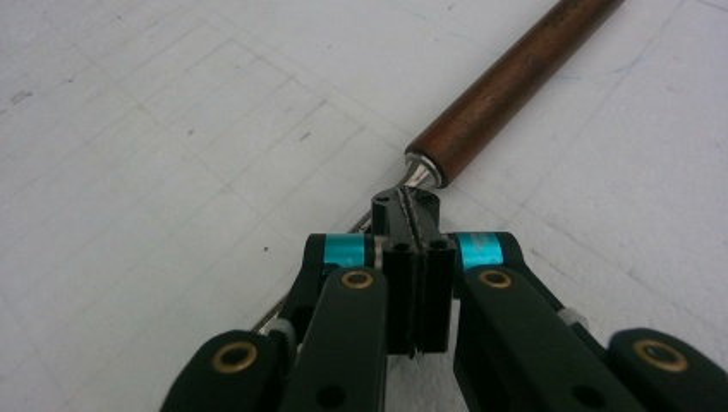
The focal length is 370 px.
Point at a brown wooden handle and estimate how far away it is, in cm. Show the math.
Position in the image: (454, 139)
Opposite edges: (498, 60), (531, 93)
Size in pixels = sqrt((531 - 498)^2 + (93 - 60)^2) = 47 px
Actual size: about 1.6 cm
Distance from the camera = focal length * actual size / size in pixels = 370 * 1.6 / 47 = 12.6 cm
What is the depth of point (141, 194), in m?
0.129
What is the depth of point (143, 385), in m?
0.097
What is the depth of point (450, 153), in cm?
11.5
